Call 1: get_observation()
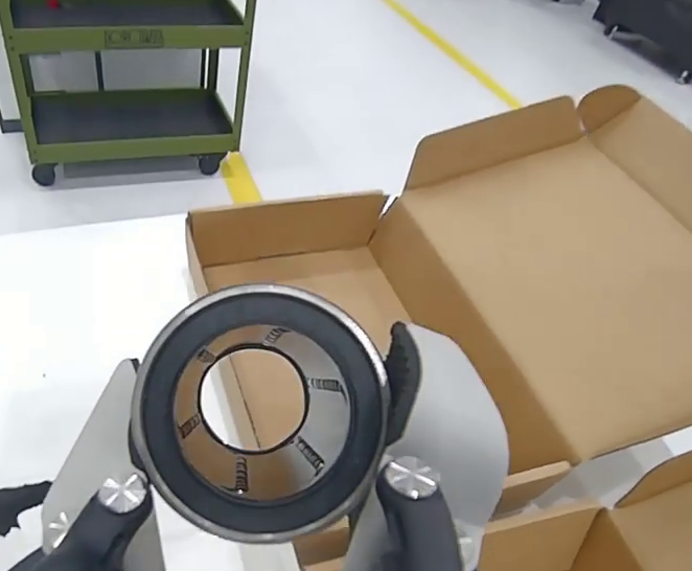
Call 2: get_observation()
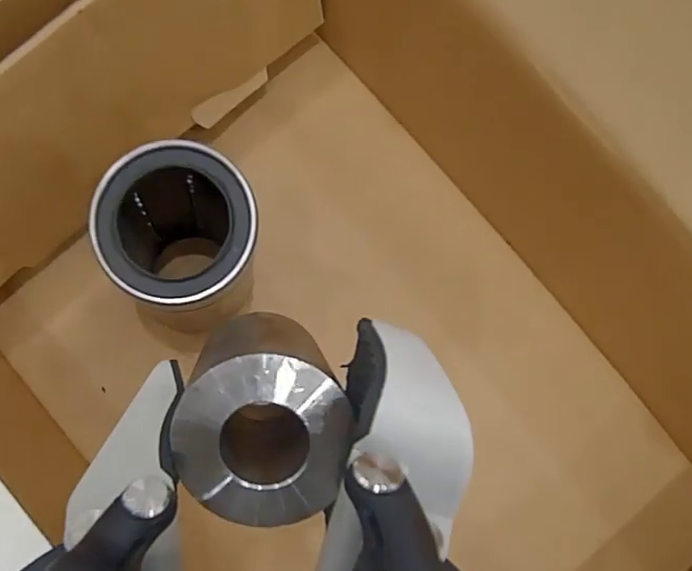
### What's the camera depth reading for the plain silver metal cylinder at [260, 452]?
0.10 m

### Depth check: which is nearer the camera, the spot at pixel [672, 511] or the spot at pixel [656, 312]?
the spot at pixel [656, 312]

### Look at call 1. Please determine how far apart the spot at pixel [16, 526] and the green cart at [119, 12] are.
1.46 m

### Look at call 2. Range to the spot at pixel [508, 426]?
0.22 m

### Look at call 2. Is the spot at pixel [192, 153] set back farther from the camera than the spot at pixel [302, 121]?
no

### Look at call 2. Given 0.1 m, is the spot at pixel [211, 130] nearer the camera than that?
no

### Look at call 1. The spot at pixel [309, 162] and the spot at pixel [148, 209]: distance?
0.57 m

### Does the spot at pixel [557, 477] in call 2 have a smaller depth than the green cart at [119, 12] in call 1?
yes

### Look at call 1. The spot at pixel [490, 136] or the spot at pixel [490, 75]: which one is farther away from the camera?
the spot at pixel [490, 75]

